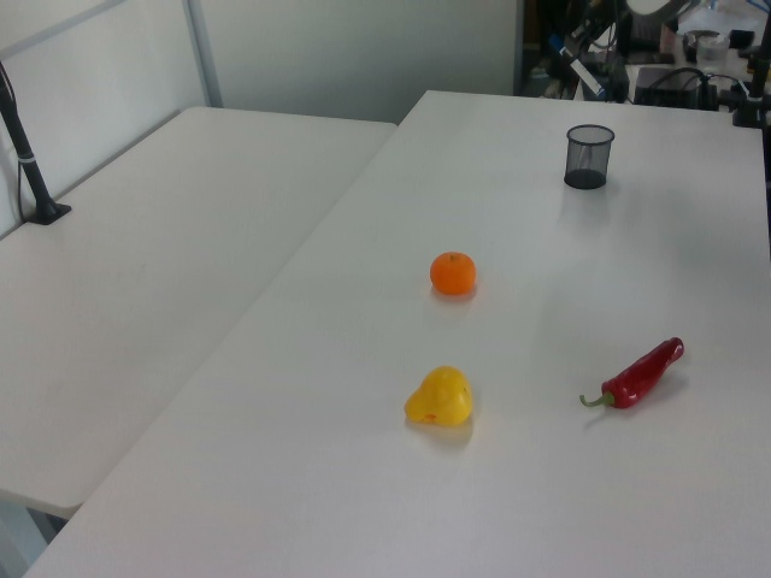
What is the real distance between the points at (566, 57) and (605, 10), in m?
0.132
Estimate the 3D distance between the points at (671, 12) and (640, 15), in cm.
4.6
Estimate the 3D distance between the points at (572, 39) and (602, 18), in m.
0.057
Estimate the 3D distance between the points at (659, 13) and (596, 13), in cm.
19.7
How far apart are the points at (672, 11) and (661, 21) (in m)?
0.023
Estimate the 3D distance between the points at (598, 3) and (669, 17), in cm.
19.7
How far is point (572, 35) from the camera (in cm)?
124.5
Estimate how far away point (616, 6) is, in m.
1.196
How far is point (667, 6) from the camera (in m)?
1.024
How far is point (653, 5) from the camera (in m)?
1.032
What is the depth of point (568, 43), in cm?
129.2
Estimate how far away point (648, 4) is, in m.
1.035
